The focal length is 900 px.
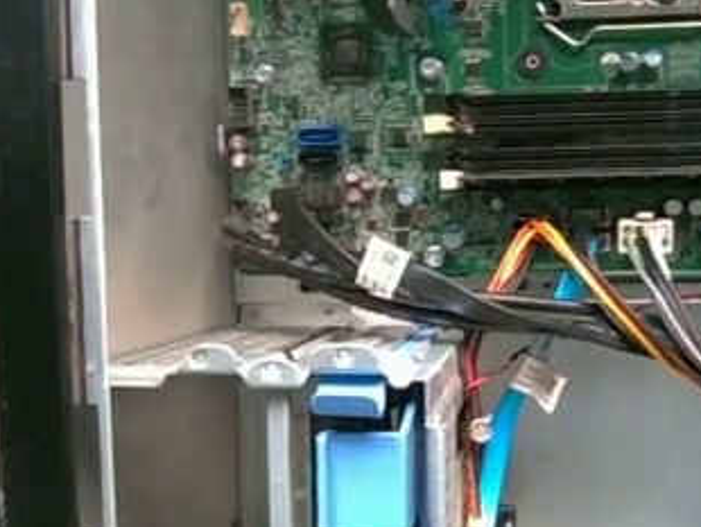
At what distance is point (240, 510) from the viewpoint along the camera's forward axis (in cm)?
37.8

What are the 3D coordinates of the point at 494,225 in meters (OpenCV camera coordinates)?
(0.056, -0.015, 0.343)

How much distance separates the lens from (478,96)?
33.6cm

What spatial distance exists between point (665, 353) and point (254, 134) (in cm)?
18.0

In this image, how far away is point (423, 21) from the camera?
0.341 m

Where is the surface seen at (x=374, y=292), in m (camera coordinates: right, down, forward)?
(0.008, 0.010, 0.294)

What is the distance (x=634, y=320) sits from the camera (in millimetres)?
281

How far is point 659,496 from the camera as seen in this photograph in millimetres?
352

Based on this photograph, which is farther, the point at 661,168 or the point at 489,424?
the point at 661,168

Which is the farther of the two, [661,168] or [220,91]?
[220,91]

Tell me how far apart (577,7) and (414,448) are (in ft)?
0.626

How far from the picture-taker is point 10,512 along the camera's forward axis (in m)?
0.214

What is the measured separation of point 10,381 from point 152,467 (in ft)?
0.305

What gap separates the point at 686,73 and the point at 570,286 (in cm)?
9.6

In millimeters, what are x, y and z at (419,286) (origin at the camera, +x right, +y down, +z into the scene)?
(22, 7, 282)

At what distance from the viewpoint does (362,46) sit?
0.351 meters

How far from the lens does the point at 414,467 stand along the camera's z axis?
0.729 feet

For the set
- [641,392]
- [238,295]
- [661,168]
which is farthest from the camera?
[238,295]

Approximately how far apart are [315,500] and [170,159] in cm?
14.4

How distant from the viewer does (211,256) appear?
13.82 inches

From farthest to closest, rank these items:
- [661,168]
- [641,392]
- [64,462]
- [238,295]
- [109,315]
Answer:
[238,295]
[641,392]
[661,168]
[109,315]
[64,462]

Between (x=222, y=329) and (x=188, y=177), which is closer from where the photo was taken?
(x=188, y=177)
